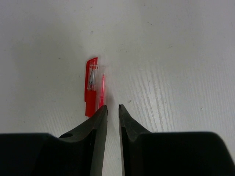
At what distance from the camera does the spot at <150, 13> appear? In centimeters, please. Close to 16.3 cm.
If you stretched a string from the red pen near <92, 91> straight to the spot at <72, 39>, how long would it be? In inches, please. I get 2.4 in.
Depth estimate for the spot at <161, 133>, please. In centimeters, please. 3.4 cm.
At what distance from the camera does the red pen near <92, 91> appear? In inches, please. Approximately 6.4 in.
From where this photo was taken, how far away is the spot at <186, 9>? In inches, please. Close to 6.5 in.
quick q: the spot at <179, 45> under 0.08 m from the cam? nope
